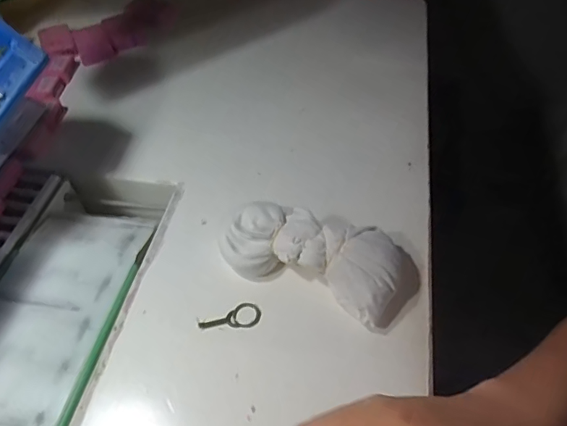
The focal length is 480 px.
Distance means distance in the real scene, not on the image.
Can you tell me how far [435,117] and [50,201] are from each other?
1.136m

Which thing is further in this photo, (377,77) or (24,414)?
(377,77)

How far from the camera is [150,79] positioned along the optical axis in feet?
2.065

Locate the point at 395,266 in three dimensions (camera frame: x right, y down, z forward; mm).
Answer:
(92, 43, 390)

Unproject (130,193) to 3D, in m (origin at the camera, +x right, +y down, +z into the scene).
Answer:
(-0.168, -0.021, 0.522)

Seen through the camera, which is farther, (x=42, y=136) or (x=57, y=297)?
(x=42, y=136)

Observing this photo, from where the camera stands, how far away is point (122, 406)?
2.692ft

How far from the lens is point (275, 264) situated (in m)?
0.425

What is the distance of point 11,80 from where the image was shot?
38.9 centimetres

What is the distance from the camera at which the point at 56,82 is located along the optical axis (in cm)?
60.0

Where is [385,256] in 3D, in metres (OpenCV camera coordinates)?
(0.083, 0.035, 0.389)

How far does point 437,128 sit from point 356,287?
3.736ft

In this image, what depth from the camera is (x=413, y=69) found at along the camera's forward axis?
618 millimetres

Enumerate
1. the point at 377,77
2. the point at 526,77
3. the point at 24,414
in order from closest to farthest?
the point at 24,414 → the point at 377,77 → the point at 526,77

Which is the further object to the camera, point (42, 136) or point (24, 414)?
point (42, 136)

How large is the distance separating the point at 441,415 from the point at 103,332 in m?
0.276

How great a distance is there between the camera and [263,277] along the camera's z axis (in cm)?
42.7

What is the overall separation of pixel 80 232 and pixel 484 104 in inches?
47.77

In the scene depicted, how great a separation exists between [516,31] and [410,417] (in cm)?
112.6

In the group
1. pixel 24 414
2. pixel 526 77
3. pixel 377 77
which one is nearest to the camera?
pixel 24 414

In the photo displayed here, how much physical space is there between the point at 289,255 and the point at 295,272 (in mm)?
32

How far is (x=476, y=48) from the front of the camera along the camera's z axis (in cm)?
120.3

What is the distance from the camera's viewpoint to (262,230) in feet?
1.381
